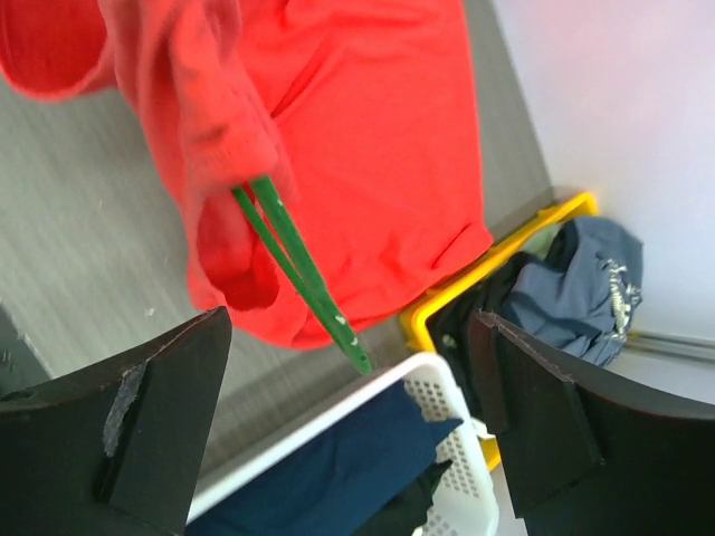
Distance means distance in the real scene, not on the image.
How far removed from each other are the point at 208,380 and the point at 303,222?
379mm

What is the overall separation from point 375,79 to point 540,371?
50.8cm

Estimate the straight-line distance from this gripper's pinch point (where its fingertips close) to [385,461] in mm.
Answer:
328

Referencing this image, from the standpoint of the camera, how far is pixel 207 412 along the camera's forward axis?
0.414 ft

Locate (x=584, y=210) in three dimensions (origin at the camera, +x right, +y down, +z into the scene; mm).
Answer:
(341, -86, 657)

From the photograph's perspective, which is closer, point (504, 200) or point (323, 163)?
point (323, 163)

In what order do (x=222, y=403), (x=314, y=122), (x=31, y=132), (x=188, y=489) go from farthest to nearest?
(x=314, y=122) > (x=222, y=403) > (x=31, y=132) > (x=188, y=489)

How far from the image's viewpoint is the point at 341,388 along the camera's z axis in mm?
525

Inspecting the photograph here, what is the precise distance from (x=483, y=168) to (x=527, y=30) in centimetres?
20.4

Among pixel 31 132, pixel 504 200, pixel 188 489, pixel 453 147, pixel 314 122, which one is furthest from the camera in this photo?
pixel 504 200

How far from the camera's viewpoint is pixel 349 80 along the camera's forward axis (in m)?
0.519

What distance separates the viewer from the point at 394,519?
17.78 inches

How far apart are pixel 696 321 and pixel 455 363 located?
380mm

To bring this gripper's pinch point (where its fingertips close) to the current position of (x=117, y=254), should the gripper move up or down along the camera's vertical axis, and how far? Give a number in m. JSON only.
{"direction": "up", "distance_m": 0.031}

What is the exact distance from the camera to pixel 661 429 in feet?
0.190

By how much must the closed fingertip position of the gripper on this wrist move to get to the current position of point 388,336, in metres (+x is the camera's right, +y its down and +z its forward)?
(0.040, 0.070, 0.410)

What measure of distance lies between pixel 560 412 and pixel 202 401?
0.302 feet

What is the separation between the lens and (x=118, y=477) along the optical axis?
0.081m

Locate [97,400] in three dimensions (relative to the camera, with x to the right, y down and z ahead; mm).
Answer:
(-45, 23, 74)

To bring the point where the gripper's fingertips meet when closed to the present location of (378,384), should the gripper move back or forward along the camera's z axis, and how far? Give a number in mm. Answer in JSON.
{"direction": "forward", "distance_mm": 283}

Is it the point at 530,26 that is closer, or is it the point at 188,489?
the point at 188,489

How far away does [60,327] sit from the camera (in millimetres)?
392

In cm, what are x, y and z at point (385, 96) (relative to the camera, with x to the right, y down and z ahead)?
(3.3, -21.3, 54.5)

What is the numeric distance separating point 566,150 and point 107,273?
0.633m

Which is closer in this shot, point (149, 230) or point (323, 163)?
point (149, 230)

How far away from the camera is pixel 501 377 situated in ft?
0.404

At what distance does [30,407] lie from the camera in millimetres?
60
